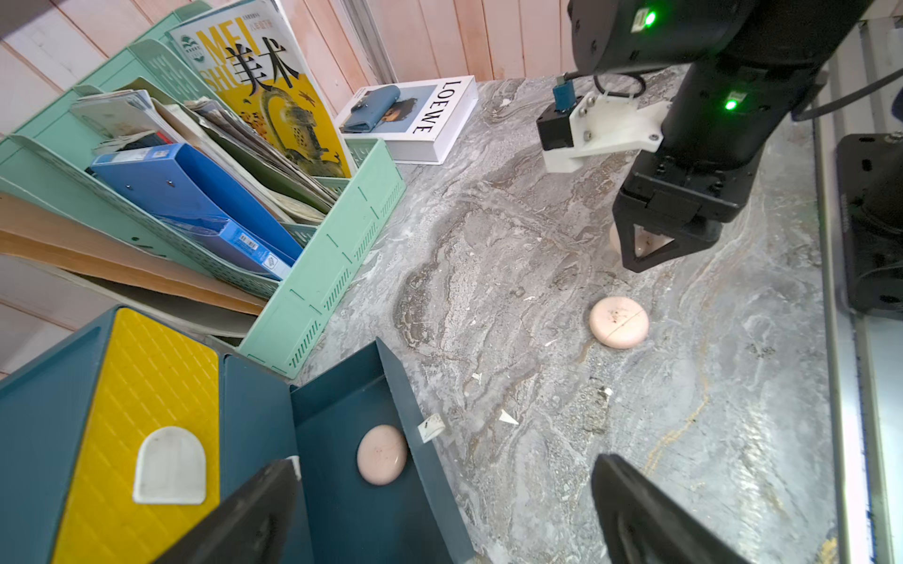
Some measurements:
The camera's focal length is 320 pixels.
The lateral offset of the pale pink case located at 645,242 from the gripper fingertips is 167 mm right.
Compared with the jaws, the teal drawer located at 400,390 is off to the left.
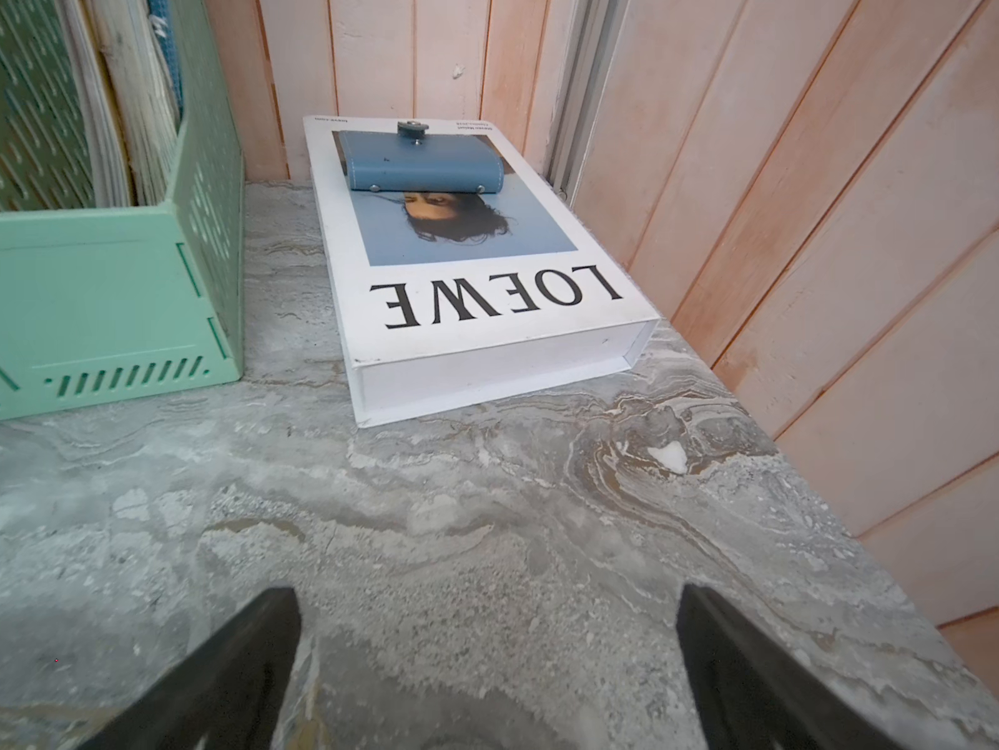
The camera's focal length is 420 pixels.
The lateral offset of the book from the gripper fingertips is 9 mm left.
Compared with the jaws, the rack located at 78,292 is off to the left.
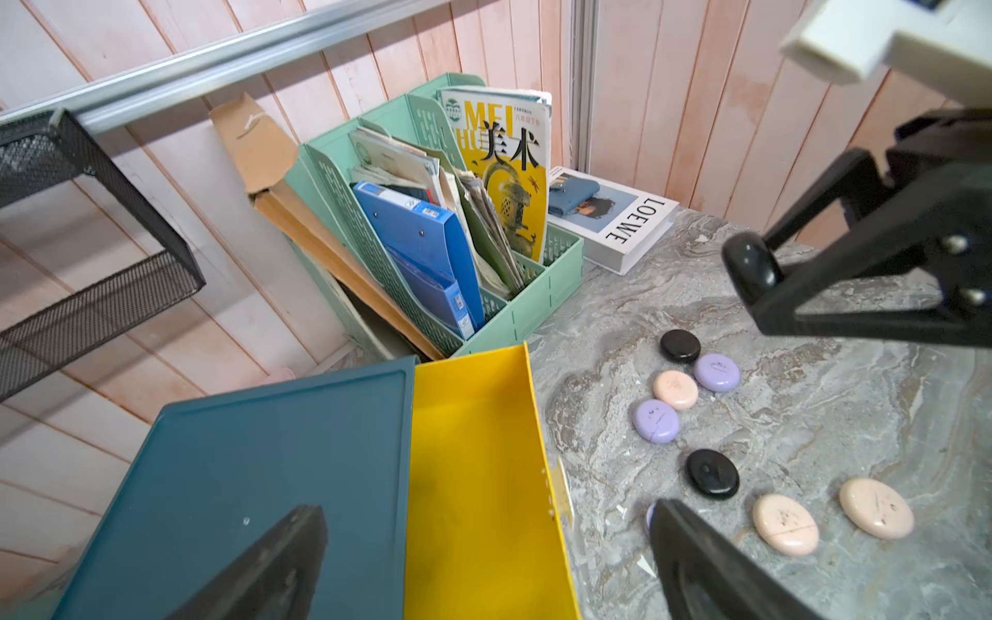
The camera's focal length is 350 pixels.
The lateral offset of the pulled-out yellow plastic drawer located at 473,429 from the gripper fingertips is 11 mm left.
